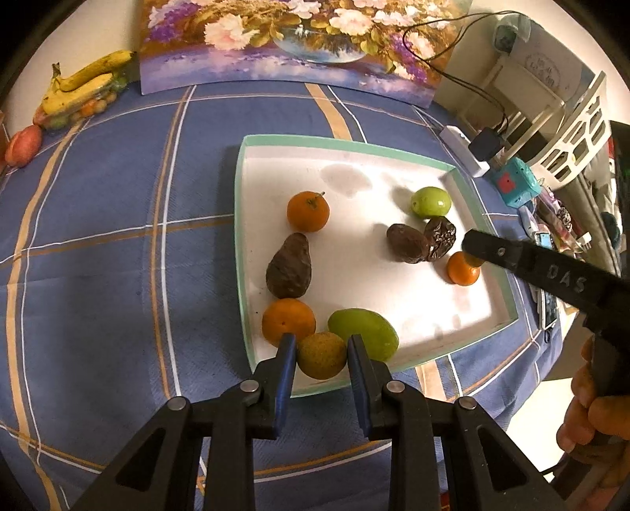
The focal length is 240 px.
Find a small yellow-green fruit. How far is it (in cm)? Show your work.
Pixel: (321, 358)
Edges: (322, 331), (322, 380)
Span in pixels = 380 - 331 = 49 px
True span ≈ 2.4 cm
Distance from the camera = focal length · true span / span in pixels = 240 · 2.4 / 49 = 11.8 cm
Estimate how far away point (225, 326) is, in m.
0.162
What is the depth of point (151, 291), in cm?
15.4
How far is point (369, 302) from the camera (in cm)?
19.7
